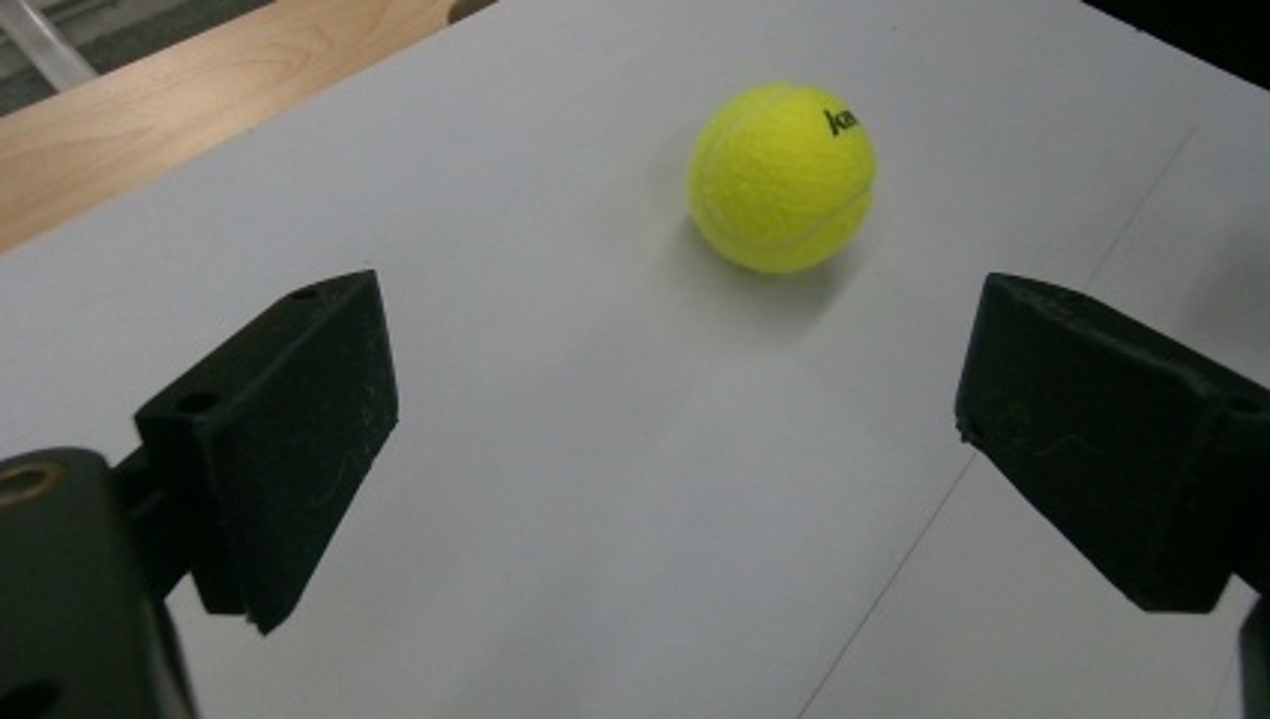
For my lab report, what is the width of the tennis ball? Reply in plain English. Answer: Something like 61 millimetres.
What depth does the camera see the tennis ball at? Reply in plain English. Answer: Maybe 208 millimetres.
